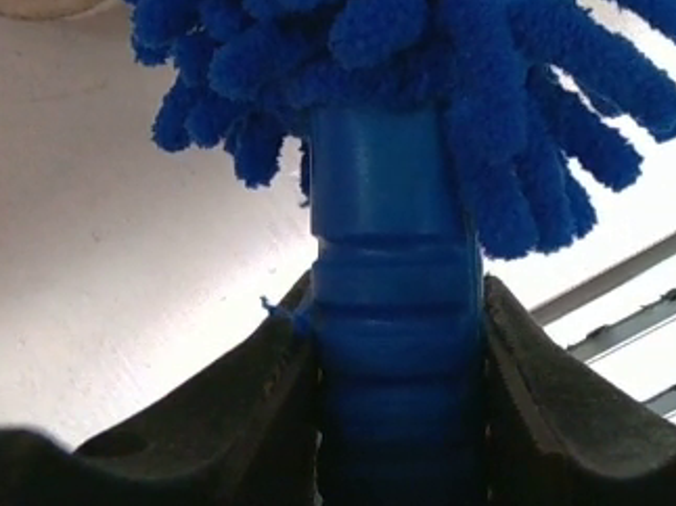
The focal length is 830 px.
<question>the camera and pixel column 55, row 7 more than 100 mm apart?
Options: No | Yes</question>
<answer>Yes</answer>
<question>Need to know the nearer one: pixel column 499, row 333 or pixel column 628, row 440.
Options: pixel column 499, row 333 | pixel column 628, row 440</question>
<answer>pixel column 628, row 440</answer>
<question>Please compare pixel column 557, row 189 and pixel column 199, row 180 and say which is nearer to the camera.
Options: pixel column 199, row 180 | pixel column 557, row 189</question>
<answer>pixel column 557, row 189</answer>
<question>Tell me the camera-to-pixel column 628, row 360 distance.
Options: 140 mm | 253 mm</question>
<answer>253 mm</answer>
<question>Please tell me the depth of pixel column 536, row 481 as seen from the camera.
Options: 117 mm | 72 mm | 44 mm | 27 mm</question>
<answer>72 mm</answer>
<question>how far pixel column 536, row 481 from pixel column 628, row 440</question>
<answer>11 mm</answer>
